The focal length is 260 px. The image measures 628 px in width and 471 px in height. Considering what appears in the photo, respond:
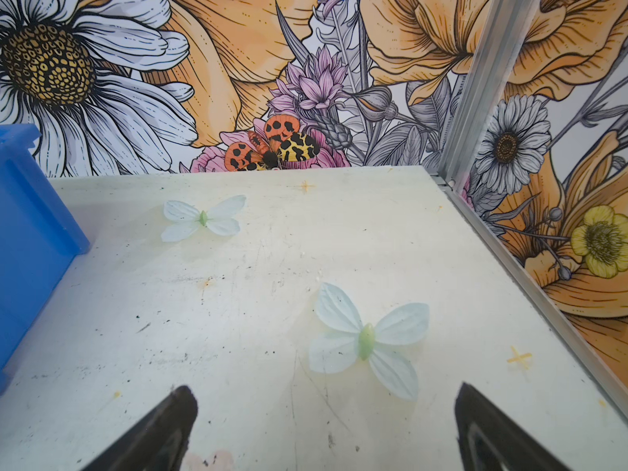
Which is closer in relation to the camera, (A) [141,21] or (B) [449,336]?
(B) [449,336]

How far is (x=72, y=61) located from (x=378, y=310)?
45.9 centimetres

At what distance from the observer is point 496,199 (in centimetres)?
39.1

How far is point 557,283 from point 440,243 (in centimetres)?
14.9

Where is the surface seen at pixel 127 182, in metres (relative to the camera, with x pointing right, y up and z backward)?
(-0.270, 0.071, -0.400)

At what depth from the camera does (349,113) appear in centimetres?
41.8

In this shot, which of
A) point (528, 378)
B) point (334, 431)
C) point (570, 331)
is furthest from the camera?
point (570, 331)

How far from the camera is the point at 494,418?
0.226ft

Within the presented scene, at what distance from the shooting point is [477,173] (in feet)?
1.395

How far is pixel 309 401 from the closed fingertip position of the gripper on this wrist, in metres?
0.110

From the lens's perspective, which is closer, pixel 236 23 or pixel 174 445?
pixel 174 445

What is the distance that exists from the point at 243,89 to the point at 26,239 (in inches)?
11.23

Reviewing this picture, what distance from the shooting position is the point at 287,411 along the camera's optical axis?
0.181m

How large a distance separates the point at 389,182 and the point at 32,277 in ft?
1.352

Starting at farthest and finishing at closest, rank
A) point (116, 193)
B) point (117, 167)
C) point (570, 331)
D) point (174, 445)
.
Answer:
point (117, 167), point (116, 193), point (570, 331), point (174, 445)

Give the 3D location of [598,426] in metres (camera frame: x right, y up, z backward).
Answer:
(0.204, -0.128, -0.174)

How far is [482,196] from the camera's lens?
0.419 metres

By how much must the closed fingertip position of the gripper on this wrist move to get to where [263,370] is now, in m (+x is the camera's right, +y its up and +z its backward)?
(-0.042, -0.044, -0.111)

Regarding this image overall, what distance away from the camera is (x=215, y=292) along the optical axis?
257 mm

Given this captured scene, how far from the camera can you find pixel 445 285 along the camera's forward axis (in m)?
0.263

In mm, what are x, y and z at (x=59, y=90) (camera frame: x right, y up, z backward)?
(-330, 176, -365)

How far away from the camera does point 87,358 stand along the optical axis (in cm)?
21.1

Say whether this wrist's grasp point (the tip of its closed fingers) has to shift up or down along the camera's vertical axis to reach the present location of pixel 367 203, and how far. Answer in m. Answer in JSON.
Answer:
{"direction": "up", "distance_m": 0.095}

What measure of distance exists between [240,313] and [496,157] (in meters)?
0.409

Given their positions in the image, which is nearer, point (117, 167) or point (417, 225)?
point (417, 225)

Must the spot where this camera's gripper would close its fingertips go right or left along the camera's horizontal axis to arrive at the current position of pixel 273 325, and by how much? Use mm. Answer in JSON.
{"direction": "left", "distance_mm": 38}

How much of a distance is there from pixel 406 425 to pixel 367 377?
0.038 m
